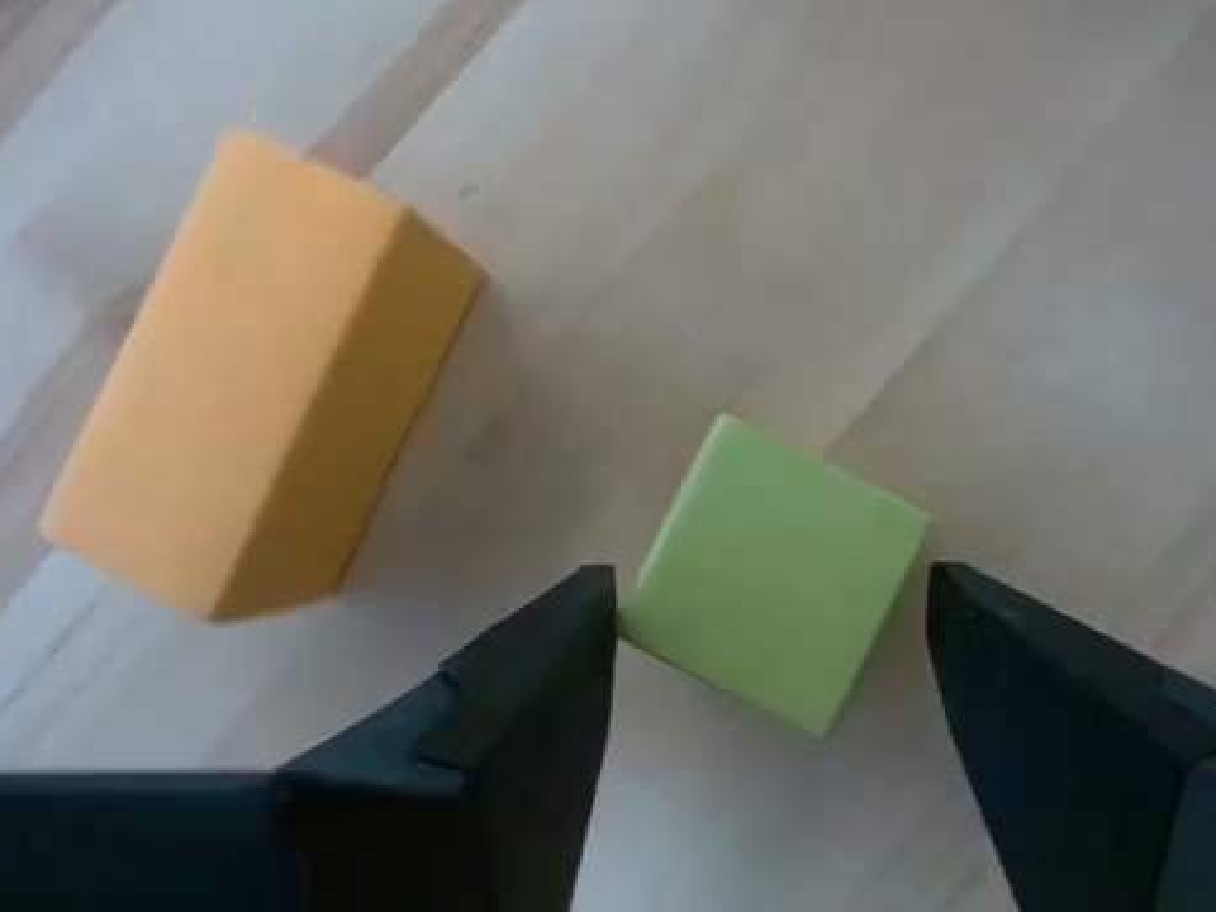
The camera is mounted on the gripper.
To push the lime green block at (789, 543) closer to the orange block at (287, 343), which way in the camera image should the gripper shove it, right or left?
Left
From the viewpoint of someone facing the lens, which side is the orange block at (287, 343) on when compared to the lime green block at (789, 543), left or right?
Right
